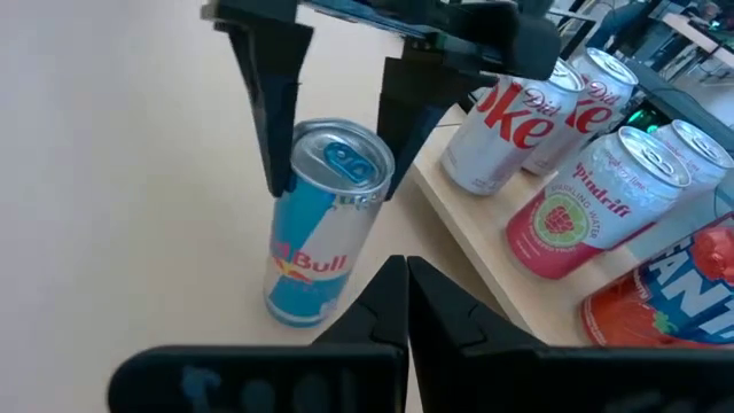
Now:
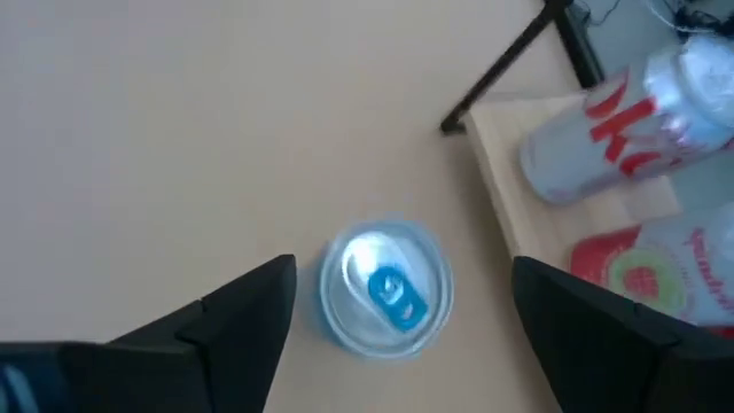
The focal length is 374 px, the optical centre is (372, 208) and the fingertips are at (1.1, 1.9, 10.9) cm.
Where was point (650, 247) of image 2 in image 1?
[556, 191]
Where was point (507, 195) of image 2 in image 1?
[449, 206]
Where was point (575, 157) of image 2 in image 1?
[481, 146]
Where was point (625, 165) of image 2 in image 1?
[517, 140]
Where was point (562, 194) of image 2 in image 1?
[484, 182]
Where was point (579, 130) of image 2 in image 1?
[478, 124]
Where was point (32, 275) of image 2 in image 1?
out of view
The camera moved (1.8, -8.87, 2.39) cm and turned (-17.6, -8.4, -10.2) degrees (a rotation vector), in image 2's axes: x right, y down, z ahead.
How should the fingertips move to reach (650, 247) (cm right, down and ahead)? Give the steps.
In image 1: (556, 191)
Lens distortion: small
Corrected for the turn = (556, 191) rotated by (17.6, 8.4, 10.2) degrees = (654, 108)
Disparity in y = 108 - 247 = -139 px
Pixels from centre = 108 - 208 = -100 px
Depth = (focal length * move down - pixels from centre * move ahead) / disparity = (374 * (-8.87) - (-100) * 2.39) / (-139) = (-3317.38 - (-239)) / (-139) = -3078.38 / (-139) = 22.1 cm
Right of the camera ≈ 16.6 cm
Down from the camera ≈ 2.3 cm
From the fingertips = (right, down, depth) - fingertips = (16.6, 2.3, 22.1) - (1.1, 1.9, 10.9) = (15.5, 0.4, 11.2) cm
Would closing now pinch that exact spot? no
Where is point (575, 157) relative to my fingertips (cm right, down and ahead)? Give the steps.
In image 1: (481, 146)
Lens distortion: small
Corrected for the turn = (481, 146) rotated by (17.6, 8.4, 10.2) degrees = (581, 40)
Disparity in y = 40 - 157 = -117 px
Pixels from centre = 40 - 208 = -168 px
Depth = (focal length * move down - pixels from centre * move ahead) / disparity = (374 * (-8.87) - (-168) * 2.39) / (-117) = (-3317.38 - (-401.52)) / (-117) = -2915.86 / (-117) = 24.9 cm
Right of the camera = (x - centre x) * depth / focal length = (575 - 372) * 24.9 / 374 = 13.5 cm
Down from the camera = (y - centre y) * depth / focal length = (157 - 208) * 24.9 / 374 = -3.4 cm
From the fingertips = (right, down, depth) - fingertips = (13.5, -3.4, 24.9) - (1.1, 1.9, 10.9) = (12.4, -5.3, 14.0) cm
Would closing now pinch that exact spot? no
